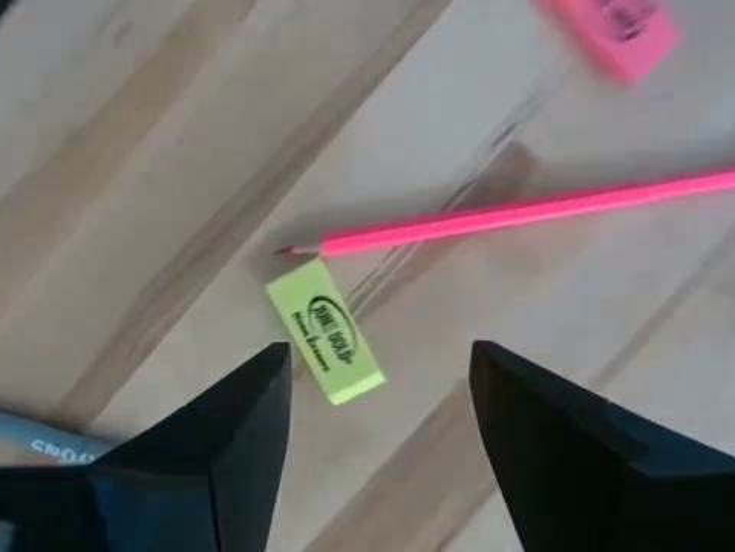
Question: If a tool must reach the pink rectangular eraser at <625, 29> from the side not facing the yellow eraser at <305, 296>, is that left or right, from the camera's view?
Answer: right

Question: Suppose the pink rectangular eraser at <625, 29> and the yellow eraser at <305, 296> trade spots. Would the pink rectangular eraser at <625, 29> then be the one farther right in the image?
Answer: no

